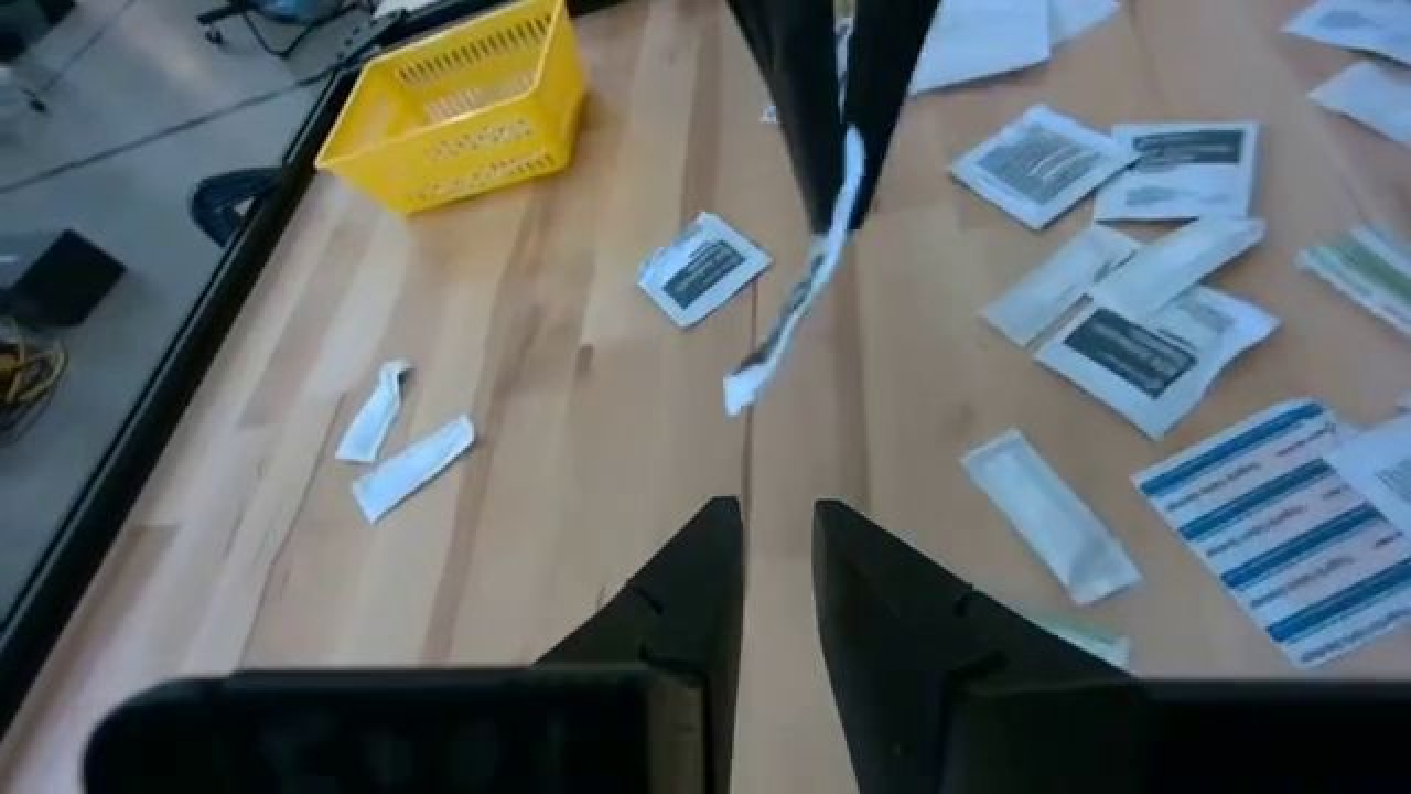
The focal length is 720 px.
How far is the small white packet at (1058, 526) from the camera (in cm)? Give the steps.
Physical span ~ 5.8 cm
Endpoints: (989, 444), (1113, 591)
Span in the image = sqrt((1113 - 989)**2 + (591 - 444)**2) = 192 px
Depth = focal length * physical span / span in the image = 720 * 5.8 / 192 = 21.8 cm
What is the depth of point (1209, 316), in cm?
23.6
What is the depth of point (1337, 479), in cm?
19.8
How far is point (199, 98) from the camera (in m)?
3.352
